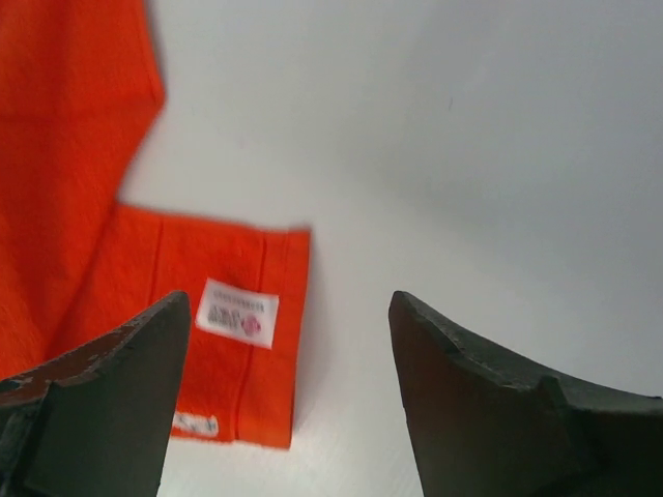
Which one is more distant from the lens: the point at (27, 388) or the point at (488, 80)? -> the point at (488, 80)
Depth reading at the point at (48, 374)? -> 7.7 cm
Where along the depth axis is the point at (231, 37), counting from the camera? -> 28.5 cm
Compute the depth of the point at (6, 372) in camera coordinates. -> 25.7 cm
